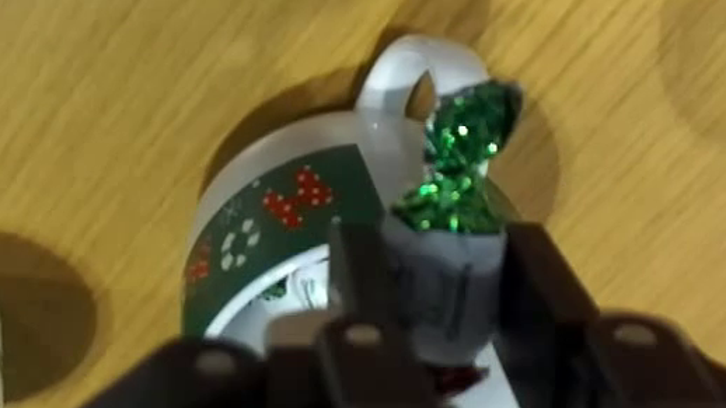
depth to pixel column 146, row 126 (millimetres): 346
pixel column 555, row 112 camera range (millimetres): 381
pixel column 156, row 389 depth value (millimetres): 113
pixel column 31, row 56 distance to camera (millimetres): 321
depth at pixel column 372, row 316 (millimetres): 135
